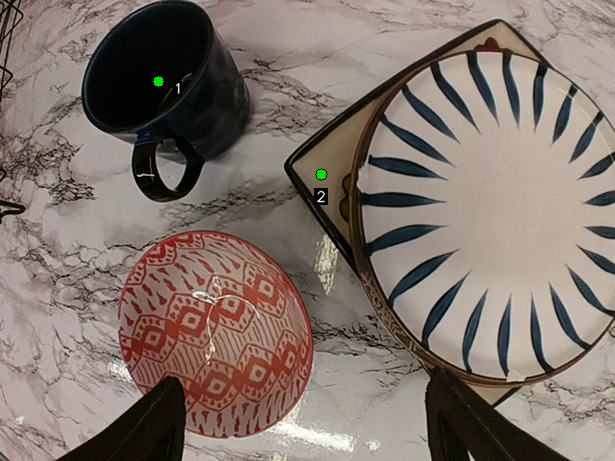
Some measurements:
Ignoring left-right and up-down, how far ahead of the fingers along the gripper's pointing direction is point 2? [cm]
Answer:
13
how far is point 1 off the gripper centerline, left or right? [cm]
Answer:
11 left
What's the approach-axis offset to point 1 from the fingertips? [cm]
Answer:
18
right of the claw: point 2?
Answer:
yes
